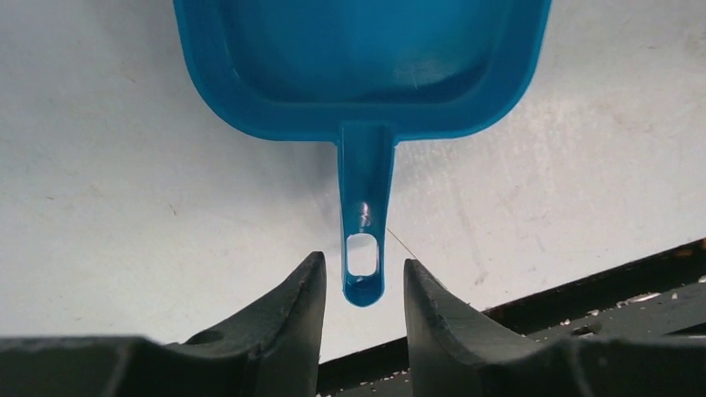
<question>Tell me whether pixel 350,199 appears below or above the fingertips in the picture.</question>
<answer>above</answer>
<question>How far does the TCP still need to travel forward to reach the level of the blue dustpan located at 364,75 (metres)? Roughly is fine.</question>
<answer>0.06</answer>
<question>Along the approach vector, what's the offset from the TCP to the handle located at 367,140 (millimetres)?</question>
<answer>28</answer>
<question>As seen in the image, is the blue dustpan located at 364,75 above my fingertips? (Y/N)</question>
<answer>Y</answer>
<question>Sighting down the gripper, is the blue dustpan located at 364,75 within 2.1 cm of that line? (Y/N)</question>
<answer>N</answer>
